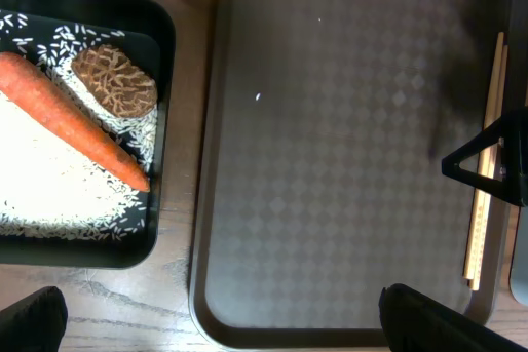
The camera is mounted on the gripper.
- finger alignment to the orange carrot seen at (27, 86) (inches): left: 5, up: 1
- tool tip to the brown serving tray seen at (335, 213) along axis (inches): 7
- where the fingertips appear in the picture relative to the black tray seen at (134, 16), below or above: below
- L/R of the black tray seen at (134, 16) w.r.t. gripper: left
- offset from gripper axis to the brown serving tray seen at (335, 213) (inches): right: 4, down: 3
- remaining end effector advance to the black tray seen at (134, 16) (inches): 8
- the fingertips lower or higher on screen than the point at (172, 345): higher
